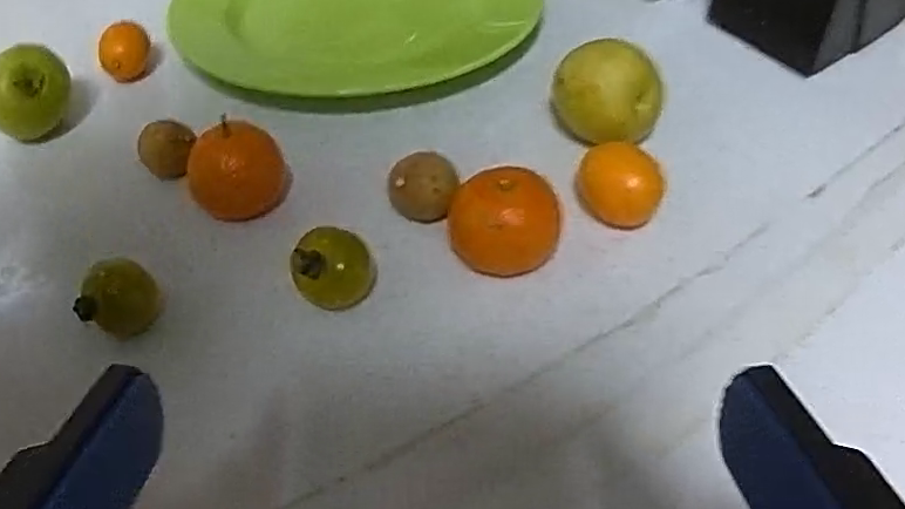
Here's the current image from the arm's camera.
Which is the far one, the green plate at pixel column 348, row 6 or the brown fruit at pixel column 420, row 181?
The green plate
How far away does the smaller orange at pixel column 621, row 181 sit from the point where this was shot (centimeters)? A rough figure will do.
28 centimeters
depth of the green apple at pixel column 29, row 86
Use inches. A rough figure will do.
12 inches
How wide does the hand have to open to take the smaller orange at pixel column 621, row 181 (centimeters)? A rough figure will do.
4 centimeters
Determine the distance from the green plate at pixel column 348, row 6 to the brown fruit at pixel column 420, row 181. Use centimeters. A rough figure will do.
19 centimeters
